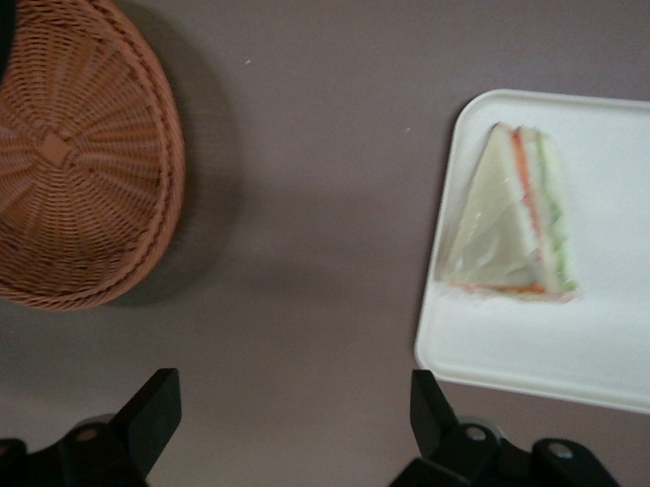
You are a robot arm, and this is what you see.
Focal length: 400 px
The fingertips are 21.6 cm off the table.
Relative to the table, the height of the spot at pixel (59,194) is 1.5 cm.
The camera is 35.8 cm above the table.
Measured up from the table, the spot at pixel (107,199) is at 1.6 cm.
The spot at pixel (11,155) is 1.6 cm above the table.
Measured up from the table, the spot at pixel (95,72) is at 1.6 cm.
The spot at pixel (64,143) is 1.8 cm above the table.
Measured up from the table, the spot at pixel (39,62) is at 1.5 cm.
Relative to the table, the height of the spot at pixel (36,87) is 1.7 cm.
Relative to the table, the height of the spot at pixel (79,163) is 1.7 cm.
